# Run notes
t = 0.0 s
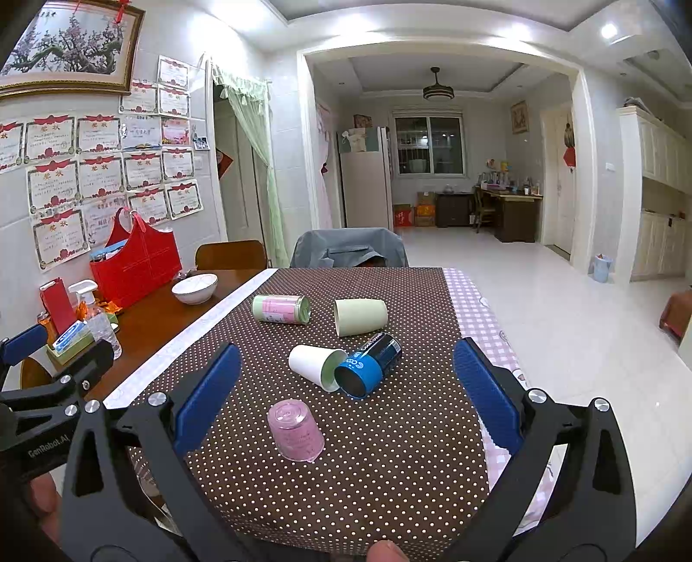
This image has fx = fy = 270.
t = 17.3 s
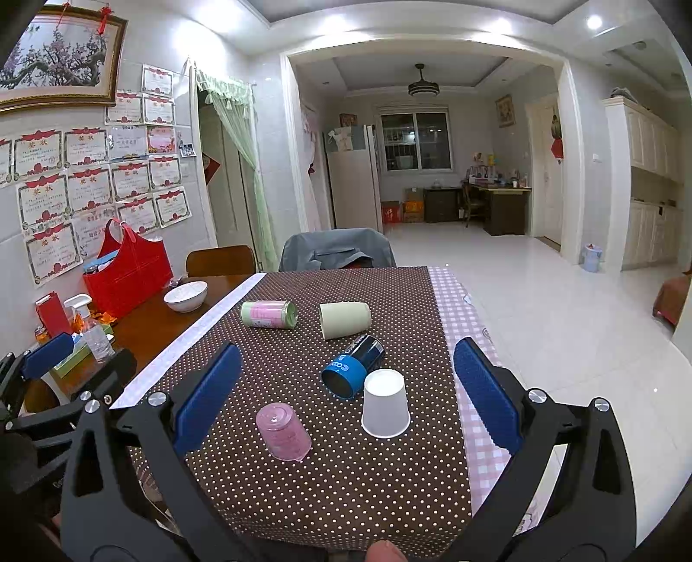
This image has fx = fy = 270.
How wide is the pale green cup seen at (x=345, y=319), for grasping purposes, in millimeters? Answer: 74
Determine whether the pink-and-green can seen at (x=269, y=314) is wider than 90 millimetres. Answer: No.
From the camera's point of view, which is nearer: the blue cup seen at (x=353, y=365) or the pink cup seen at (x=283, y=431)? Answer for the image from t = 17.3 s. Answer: pink cup
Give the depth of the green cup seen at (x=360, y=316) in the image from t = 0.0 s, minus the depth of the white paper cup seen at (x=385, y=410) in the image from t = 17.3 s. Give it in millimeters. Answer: 222
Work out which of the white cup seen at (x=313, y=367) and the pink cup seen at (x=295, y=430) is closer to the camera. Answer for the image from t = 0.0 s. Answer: pink cup
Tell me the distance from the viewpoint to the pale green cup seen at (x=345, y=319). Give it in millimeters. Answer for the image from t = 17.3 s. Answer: 549
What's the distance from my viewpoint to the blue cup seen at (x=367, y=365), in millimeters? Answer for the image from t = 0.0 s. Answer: 377
